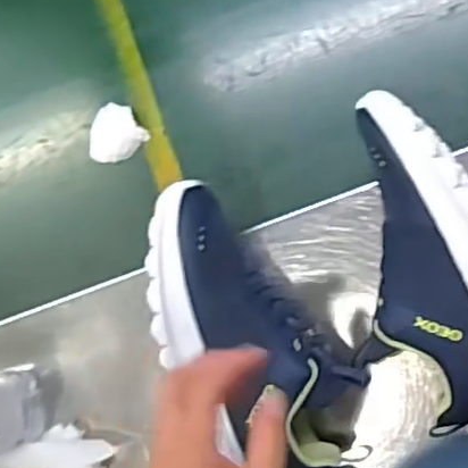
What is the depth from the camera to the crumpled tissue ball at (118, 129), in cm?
57.7
